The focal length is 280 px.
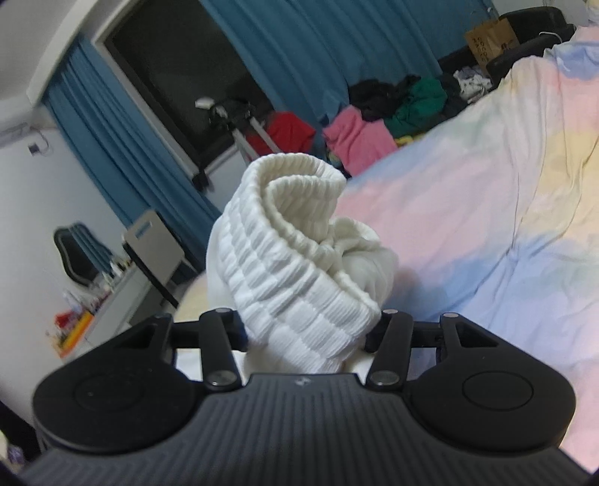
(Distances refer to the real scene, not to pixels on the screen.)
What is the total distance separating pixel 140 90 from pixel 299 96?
1245 mm

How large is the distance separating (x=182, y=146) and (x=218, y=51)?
2.481 feet

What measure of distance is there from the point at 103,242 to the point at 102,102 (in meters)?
1.079

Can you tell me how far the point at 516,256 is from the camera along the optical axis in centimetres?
26.0

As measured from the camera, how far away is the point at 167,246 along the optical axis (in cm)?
151.3

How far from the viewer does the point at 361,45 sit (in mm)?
1297

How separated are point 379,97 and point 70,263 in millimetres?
2139

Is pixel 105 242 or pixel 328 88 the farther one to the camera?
pixel 105 242

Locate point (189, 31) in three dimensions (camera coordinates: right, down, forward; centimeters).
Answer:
(-79.1, -140.3, 139.8)

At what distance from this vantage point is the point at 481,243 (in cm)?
30.5

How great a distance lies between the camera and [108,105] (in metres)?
1.501

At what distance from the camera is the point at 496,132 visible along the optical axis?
1.395 ft

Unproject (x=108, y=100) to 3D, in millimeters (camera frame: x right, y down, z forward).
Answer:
(-1446, -996, 1484)

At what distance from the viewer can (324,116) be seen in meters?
1.496

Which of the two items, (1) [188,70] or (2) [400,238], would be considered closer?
(2) [400,238]

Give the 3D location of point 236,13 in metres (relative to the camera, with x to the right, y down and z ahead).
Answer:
(-0.402, -1.308, 1.207)

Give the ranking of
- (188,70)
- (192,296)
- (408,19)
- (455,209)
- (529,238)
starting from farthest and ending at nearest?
(188,70) → (408,19) → (192,296) → (455,209) → (529,238)

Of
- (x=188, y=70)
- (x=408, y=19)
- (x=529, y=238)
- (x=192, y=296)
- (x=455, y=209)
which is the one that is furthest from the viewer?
(x=188, y=70)

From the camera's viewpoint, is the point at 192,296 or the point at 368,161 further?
the point at 368,161

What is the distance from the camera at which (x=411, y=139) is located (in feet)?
3.497

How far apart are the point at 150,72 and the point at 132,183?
86.8 cm

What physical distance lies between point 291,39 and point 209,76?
0.635 meters

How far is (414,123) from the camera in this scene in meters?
1.045
